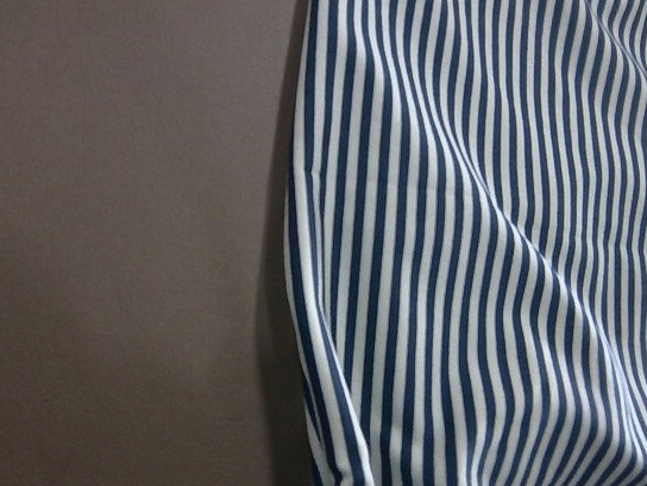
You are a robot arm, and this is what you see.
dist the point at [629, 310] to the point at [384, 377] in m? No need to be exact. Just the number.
0.13
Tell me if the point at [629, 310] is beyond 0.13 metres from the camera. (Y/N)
Y
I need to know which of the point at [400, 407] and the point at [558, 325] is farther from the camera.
point at [558, 325]
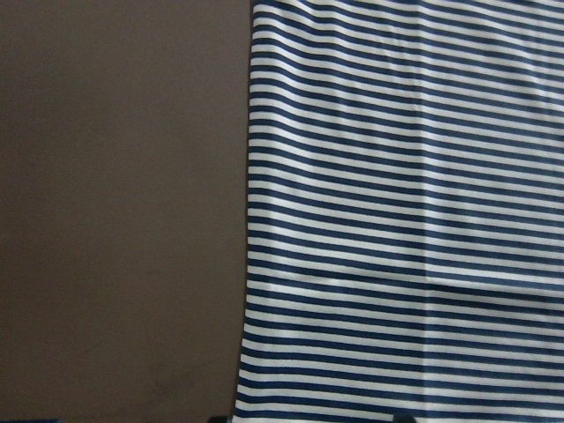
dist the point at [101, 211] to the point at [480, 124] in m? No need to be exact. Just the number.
0.19
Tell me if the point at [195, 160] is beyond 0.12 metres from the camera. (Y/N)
Y
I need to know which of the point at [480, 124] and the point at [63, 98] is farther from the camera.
point at [480, 124]
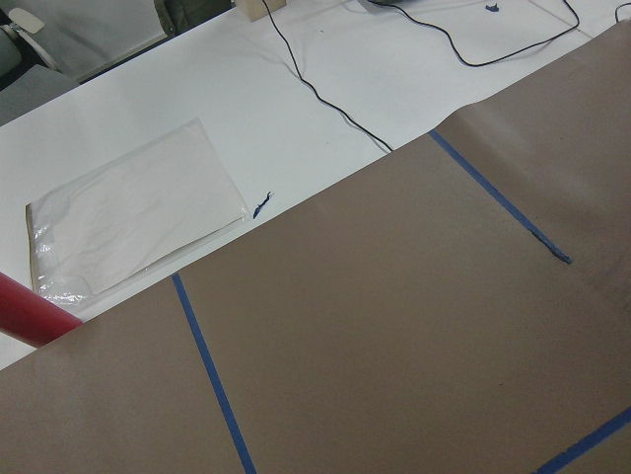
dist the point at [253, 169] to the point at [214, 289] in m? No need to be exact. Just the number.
0.30
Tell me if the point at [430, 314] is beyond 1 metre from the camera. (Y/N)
N
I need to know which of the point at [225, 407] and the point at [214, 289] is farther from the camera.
point at [214, 289]
